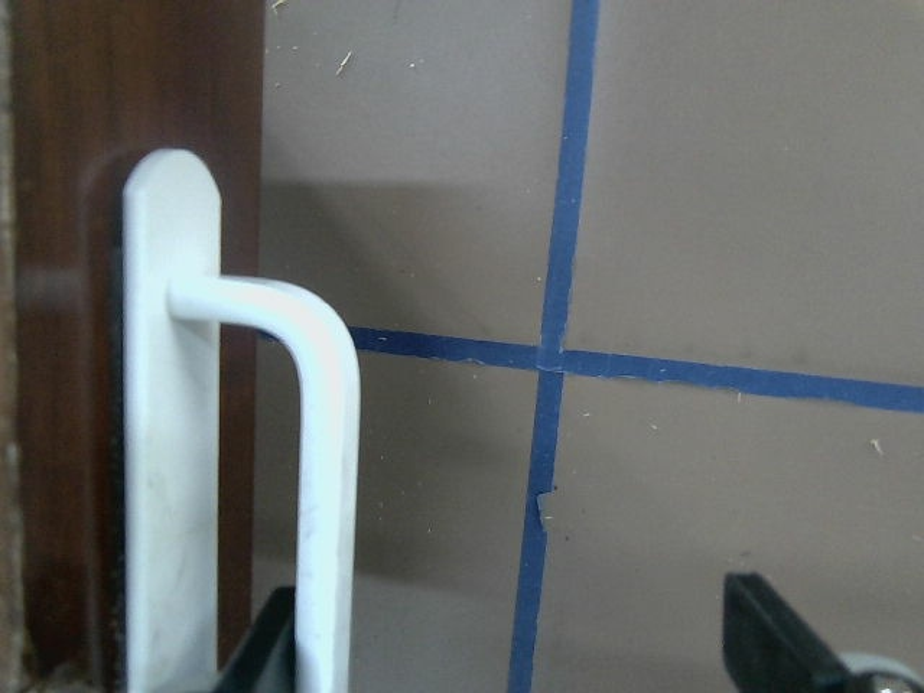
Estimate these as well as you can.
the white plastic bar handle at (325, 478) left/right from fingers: Left by 3.7 cm.
